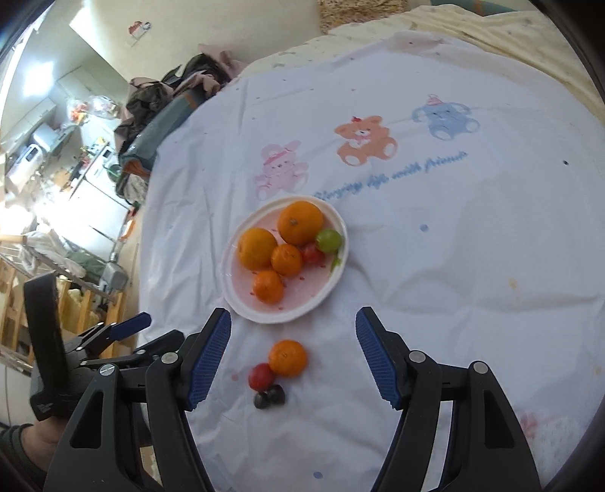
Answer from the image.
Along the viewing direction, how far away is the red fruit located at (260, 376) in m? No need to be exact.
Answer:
Approx. 0.24 m
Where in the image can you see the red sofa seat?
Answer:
Not in this picture
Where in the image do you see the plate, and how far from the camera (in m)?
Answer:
(241, 299), 0.32 m
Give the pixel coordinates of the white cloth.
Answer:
(472, 302)
